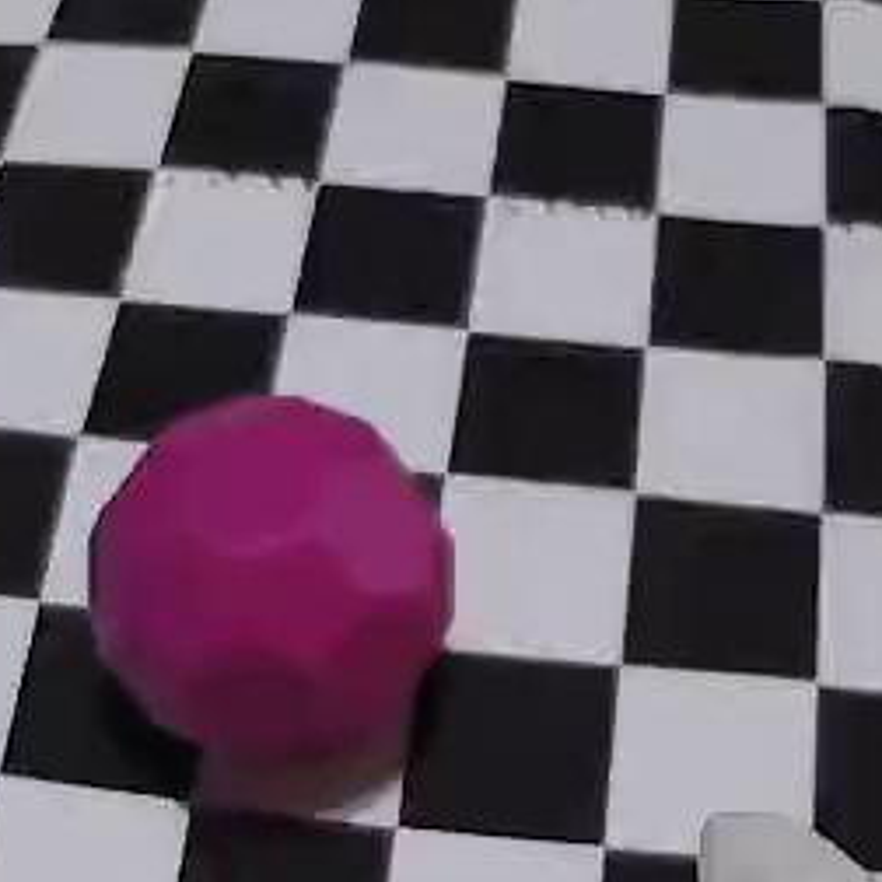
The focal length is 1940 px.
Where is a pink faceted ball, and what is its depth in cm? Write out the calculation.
Position in the image: (271, 558)
Edges: (92, 575), (449, 575)
Size in pixels = 449 − 92 = 357 px
Real size ≈ 3.2 cm
Depth = focal length × real size / size in pixels = 1940 × 3.2 / 357 = 17.4 cm
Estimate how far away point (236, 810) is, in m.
0.183
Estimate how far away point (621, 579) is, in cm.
19.8
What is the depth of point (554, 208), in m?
0.223
